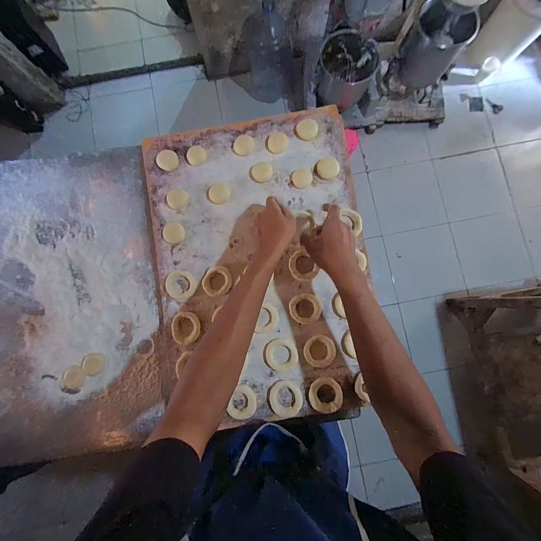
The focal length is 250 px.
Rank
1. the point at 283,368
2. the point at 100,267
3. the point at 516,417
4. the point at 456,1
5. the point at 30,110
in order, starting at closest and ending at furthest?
the point at 283,368 < the point at 100,267 < the point at 456,1 < the point at 516,417 < the point at 30,110

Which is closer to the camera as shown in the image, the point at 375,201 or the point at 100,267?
the point at 100,267

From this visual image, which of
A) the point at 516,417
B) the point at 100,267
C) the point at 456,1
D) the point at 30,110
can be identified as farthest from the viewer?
the point at 30,110

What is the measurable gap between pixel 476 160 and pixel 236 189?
1.845 m

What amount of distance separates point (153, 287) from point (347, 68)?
1513 millimetres

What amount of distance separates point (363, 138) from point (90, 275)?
62.69 inches

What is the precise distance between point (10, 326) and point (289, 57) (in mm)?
1762

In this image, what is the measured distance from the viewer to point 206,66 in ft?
4.952

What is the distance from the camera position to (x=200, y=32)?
1.364 m

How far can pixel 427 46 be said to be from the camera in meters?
1.213

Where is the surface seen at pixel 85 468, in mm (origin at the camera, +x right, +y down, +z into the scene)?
(-369, 394, 490)

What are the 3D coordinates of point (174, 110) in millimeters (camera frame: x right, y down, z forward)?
(-636, -1059, 1628)

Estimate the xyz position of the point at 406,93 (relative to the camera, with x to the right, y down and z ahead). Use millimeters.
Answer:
(796, -1032, 1435)

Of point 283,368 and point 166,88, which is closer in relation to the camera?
point 283,368

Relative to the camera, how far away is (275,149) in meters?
0.516

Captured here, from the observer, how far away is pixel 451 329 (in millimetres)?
1376

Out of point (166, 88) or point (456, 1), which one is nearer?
point (456, 1)

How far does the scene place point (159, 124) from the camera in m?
1.634

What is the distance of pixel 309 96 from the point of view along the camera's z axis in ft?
4.465

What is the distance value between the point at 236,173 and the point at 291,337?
1.157 feet

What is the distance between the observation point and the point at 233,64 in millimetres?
1483

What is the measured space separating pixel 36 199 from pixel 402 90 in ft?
5.858

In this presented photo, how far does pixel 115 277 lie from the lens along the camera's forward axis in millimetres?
525
